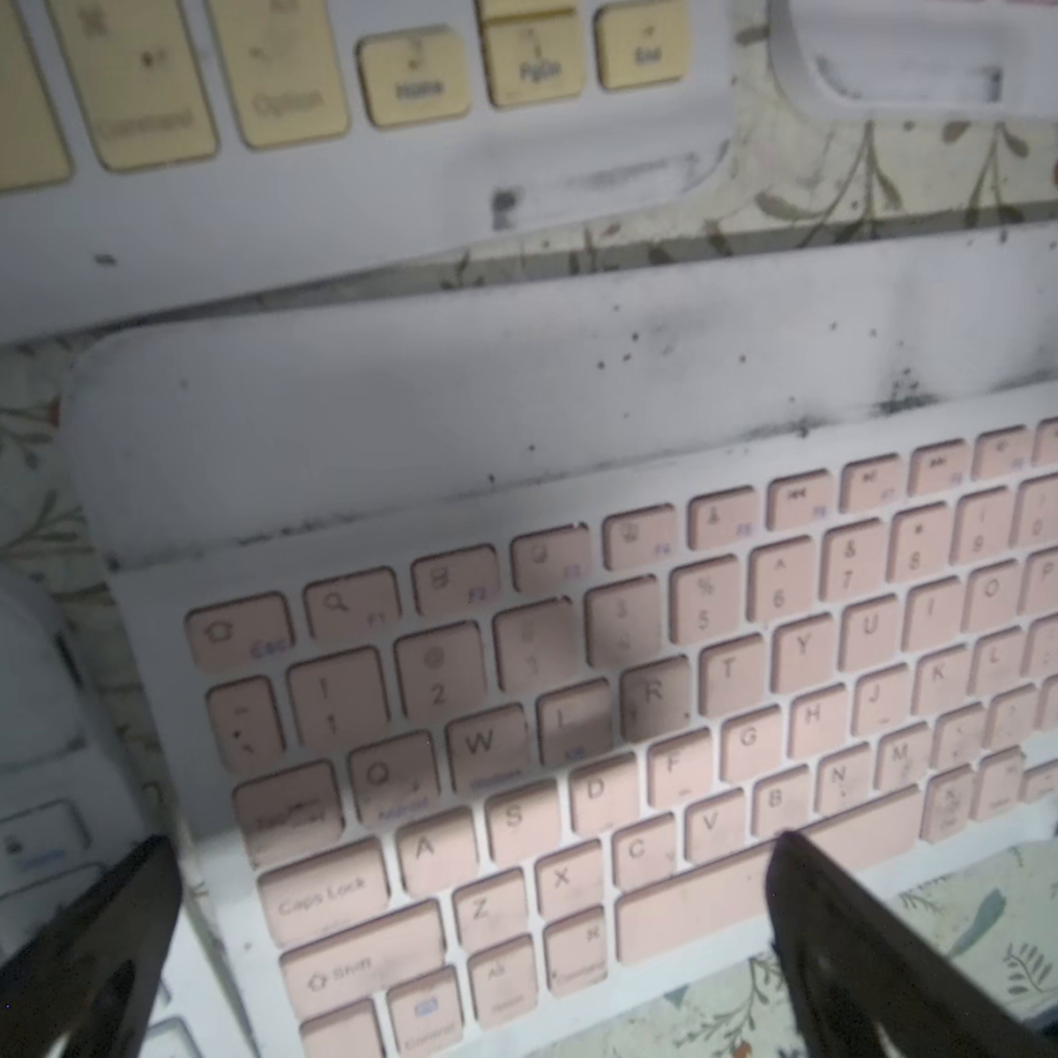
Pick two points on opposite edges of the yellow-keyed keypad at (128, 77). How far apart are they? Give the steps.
Real size ≈ 1.4 cm
Edges: (78, 94), (194, 57)
Size in pixels = √((194 - 78)² + (94 - 57)²) = 122 px
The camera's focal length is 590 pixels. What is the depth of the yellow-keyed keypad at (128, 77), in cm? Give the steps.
Distance = focal length · real size / size in pixels = 590 · 1.4 / 122 = 6.8 cm
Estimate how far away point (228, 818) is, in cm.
10.0
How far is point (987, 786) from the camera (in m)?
0.154
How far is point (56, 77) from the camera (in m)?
0.068
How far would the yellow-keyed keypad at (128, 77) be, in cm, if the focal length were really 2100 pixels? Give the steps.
Distance = focal length · real size / size in pixels = 2100 · 1.4 / 122 = 24.1 cm
